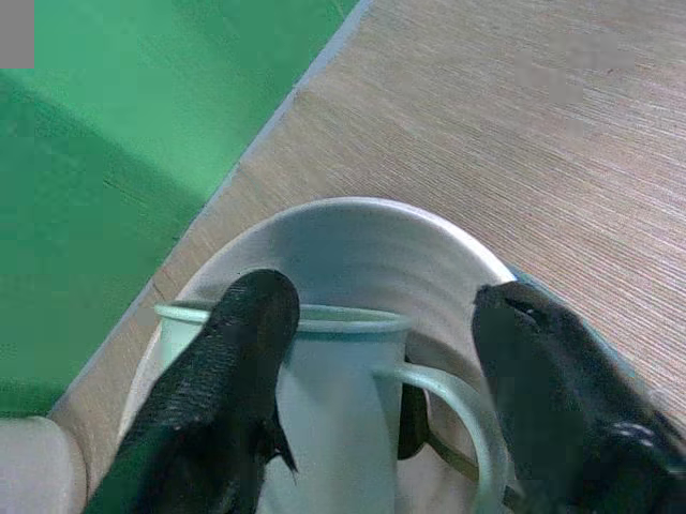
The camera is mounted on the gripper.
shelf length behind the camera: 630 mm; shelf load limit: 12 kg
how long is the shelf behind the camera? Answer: the shelf behind the camera is 630 mm long.
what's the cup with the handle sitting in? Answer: a round whitish bowl
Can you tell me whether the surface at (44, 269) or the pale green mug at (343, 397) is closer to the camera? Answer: The nearer one is the pale green mug at (343, 397).
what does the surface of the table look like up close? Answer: it's a light brown surface with fine, wood-like streaks running across it.
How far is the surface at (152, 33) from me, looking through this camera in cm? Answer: Roughly 23.4cm from the viewpoint.
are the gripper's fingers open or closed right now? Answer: the gripper is open, with a wide gap between its two dark fingers.
